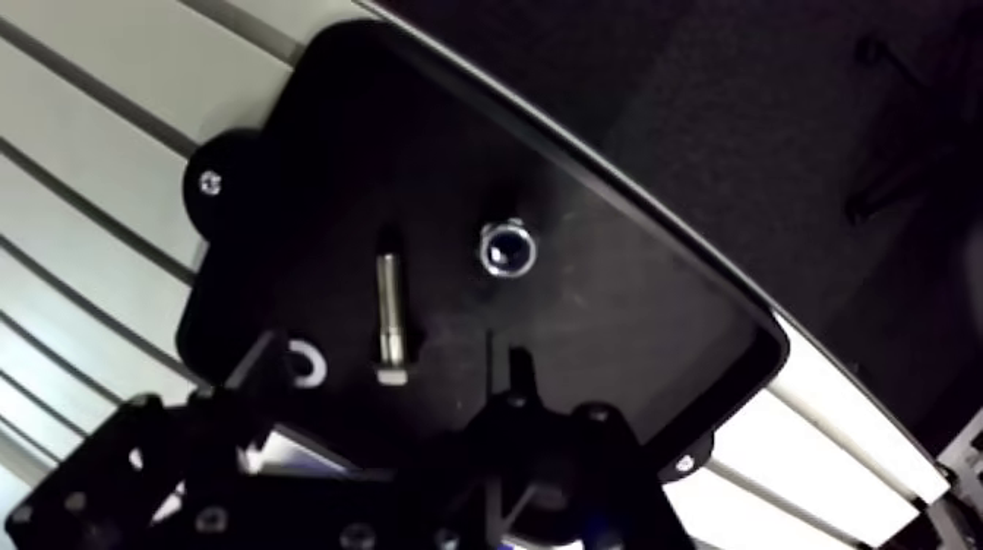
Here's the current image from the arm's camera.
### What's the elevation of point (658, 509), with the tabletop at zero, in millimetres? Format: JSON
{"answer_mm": 113}

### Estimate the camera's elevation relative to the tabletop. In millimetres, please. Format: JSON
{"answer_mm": 176}

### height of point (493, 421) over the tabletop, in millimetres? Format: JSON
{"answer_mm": 84}

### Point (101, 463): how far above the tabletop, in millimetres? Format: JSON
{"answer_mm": 112}

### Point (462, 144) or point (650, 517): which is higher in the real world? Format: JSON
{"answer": "point (650, 517)"}

